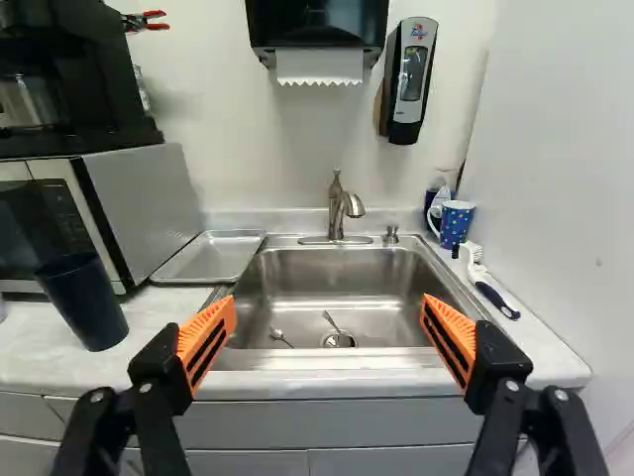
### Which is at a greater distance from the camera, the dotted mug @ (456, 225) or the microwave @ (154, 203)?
dotted mug

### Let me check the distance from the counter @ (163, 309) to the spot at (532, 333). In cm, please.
75.2

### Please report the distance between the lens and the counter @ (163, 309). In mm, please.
513

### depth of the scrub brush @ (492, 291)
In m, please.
0.524

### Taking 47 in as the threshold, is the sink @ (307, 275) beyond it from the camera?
no

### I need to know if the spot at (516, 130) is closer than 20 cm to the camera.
no

